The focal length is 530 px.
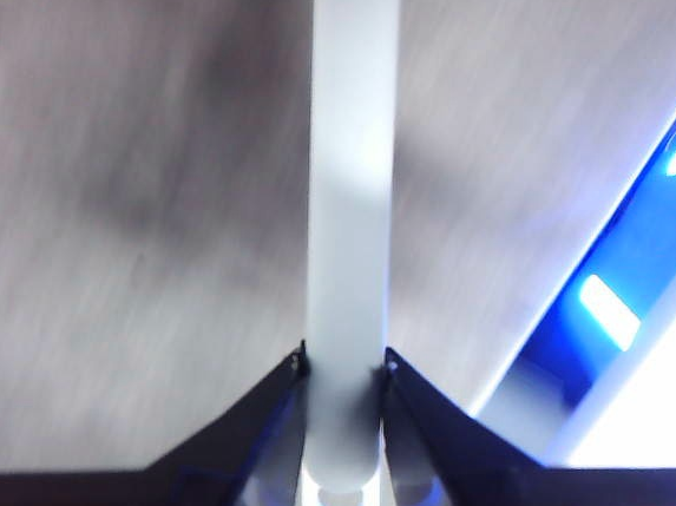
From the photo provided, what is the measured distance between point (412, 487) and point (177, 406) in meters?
0.16

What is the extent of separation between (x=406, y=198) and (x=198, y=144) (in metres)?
0.09

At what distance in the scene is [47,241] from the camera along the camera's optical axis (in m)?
0.24

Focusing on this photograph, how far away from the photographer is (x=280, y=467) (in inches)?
3.94

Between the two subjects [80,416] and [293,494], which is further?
[80,416]

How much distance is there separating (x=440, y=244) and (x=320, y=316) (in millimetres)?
102

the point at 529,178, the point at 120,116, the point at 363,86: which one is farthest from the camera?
the point at 120,116

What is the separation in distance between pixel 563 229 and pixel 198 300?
0.15 m

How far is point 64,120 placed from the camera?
229 millimetres

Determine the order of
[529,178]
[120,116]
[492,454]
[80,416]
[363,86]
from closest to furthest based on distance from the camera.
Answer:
[492,454]
[363,86]
[529,178]
[120,116]
[80,416]

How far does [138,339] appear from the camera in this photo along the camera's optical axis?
235mm

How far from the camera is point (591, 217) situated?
193 mm

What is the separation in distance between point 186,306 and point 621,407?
0.593ft

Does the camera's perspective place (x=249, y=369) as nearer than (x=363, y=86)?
No

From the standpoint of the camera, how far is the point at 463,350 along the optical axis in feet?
0.68

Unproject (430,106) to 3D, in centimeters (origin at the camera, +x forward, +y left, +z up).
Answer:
(20.0, -3.4, 5.4)

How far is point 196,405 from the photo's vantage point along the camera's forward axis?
234 millimetres

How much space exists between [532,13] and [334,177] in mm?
126

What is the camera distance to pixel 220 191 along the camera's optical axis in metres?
0.22

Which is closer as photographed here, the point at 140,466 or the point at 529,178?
the point at 529,178

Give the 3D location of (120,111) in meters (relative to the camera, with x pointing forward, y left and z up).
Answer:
(0.223, 0.089, 0.058)

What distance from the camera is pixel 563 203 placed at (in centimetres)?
19.5

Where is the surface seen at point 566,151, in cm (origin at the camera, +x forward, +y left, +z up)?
(19.2, -8.2, 3.6)
